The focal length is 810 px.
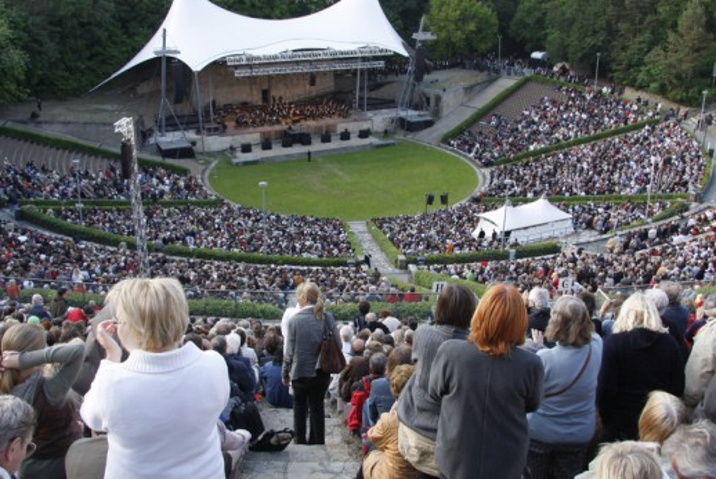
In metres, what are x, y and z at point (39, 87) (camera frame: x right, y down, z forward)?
(-15.43, -7.33, 39.33)

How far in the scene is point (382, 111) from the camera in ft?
142

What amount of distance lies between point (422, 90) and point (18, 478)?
4224cm

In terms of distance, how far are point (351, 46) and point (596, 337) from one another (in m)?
35.2

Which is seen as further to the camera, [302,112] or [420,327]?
[302,112]

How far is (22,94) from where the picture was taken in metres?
36.7

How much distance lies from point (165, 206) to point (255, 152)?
902 cm

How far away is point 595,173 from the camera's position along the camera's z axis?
33.4m

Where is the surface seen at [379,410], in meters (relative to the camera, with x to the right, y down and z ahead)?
(0.18, 1.42, 6.79)

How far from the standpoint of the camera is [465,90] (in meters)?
45.0

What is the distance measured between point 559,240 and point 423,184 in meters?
9.57

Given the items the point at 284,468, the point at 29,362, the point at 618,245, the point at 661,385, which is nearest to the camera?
the point at 29,362

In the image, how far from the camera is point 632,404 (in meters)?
5.62

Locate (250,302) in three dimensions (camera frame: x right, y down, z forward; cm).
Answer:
(-233, 137, 1773)

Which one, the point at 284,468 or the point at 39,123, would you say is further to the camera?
the point at 39,123

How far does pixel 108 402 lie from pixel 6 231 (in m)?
21.3

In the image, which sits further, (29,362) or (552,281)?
(552,281)

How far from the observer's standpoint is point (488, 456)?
4.51 metres

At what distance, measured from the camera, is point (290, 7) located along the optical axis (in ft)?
153

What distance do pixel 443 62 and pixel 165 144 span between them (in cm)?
1929

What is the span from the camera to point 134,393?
12.1 ft

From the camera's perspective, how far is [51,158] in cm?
3463

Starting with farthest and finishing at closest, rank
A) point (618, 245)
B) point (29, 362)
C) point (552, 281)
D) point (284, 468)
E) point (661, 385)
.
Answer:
point (618, 245)
point (552, 281)
point (284, 468)
point (661, 385)
point (29, 362)
